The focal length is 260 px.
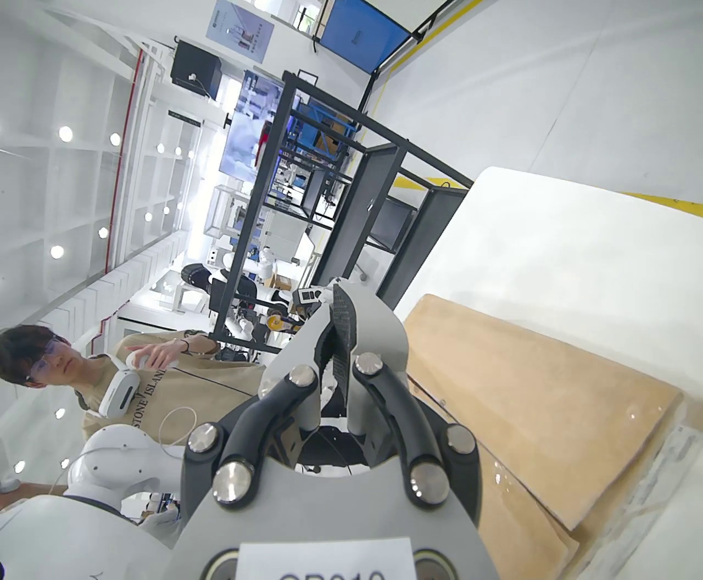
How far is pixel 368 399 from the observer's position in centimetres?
8.3

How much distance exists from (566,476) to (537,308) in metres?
0.277

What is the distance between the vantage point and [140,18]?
93.58 inches

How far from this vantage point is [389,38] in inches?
101.50

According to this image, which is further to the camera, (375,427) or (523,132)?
(523,132)

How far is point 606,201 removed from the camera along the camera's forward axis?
35.4cm

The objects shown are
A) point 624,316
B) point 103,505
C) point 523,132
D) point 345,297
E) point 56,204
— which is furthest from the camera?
point 56,204

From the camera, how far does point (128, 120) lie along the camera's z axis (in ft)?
14.916

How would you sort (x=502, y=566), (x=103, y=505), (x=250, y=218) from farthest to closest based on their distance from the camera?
(x=250, y=218) > (x=103, y=505) > (x=502, y=566)

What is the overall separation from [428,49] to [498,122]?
1.566m

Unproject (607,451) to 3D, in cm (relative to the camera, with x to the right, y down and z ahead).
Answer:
(20.0, 12.4, 18.1)

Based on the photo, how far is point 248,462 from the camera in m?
0.061

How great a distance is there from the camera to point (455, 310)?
14.23 inches

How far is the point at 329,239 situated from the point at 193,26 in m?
3.237

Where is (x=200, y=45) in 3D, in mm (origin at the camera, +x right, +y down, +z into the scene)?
(-1497, -2533, 2627)

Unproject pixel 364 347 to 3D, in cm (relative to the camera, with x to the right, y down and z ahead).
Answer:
(0.7, 2.1, 8.9)

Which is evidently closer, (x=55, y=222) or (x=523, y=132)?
(x=523, y=132)

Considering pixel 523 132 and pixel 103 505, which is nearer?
pixel 103 505

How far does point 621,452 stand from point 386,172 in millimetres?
727

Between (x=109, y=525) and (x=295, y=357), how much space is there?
487mm

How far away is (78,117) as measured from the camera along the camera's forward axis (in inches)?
141.77

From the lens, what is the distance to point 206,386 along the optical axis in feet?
2.974

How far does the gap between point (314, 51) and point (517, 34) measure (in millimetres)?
2357
